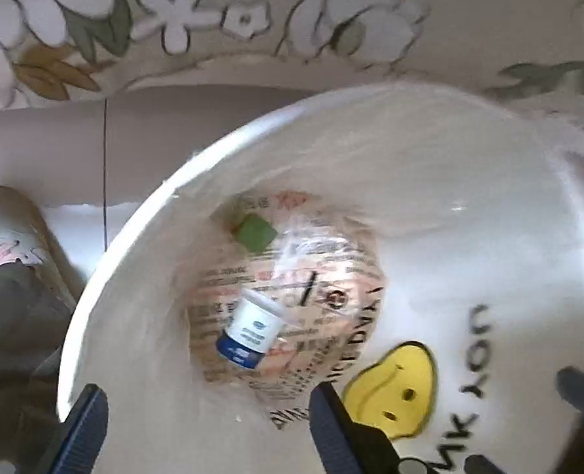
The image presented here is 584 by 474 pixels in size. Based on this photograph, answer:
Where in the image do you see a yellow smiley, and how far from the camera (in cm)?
[394,391], 30.3 cm

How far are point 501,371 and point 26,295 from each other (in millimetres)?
346

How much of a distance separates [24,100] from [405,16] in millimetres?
122

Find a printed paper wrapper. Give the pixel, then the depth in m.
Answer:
(339,264), 0.411 m

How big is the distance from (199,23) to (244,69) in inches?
1.20

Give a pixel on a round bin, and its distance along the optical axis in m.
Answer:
(522, 225), 0.192 m

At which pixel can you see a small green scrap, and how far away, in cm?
(255, 233), 38.9 cm

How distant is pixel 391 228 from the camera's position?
323mm

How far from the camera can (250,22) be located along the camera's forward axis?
10.5 centimetres

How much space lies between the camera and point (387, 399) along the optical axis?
299mm

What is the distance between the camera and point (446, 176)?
0.204 meters

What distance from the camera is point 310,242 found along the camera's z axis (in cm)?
40.2

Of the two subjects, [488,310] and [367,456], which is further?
[488,310]

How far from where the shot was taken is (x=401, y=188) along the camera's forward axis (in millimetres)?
246

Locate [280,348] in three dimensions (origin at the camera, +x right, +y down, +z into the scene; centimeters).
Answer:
(-0.9, 10.8, 38.1)

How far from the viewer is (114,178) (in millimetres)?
375

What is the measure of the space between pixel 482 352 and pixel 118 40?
0.273 meters

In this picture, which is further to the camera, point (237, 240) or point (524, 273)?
point (237, 240)

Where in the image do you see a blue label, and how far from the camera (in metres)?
[244,352], 0.355 metres

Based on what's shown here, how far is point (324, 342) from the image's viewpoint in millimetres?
386

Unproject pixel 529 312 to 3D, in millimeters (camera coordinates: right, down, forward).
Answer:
(147, 39, 210)

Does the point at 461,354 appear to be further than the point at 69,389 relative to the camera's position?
Yes
